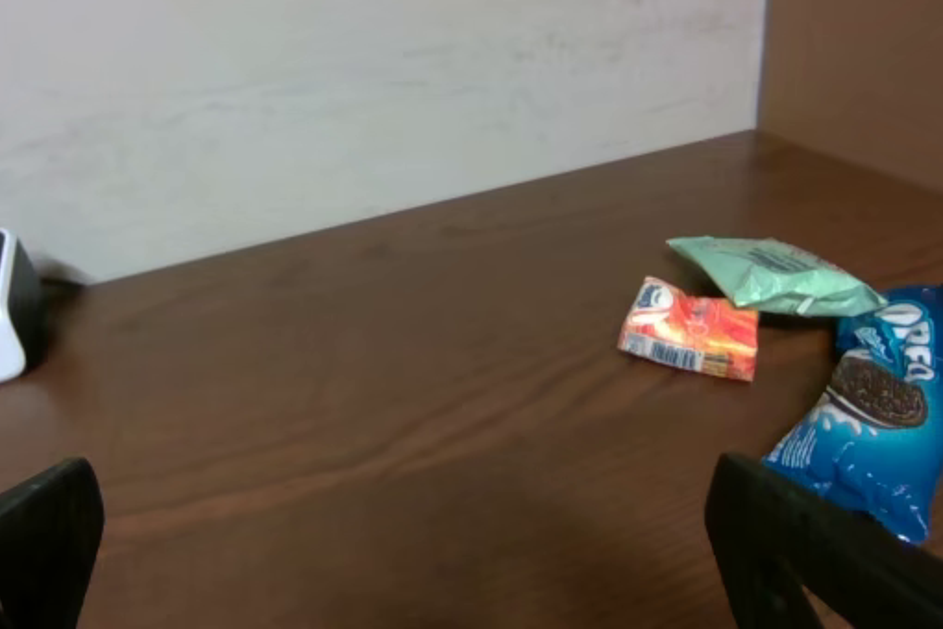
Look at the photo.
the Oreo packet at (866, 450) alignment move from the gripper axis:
Right by 20.6 cm and down by 10.1 cm
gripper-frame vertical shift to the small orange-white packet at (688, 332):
Down by 9.6 cm
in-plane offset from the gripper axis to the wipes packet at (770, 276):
Right by 22.0 cm and down by 6.7 cm
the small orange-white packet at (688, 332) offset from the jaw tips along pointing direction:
24.1 cm
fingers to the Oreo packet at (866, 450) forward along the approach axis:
14.0 cm
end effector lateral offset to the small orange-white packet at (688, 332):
Right by 17.0 cm
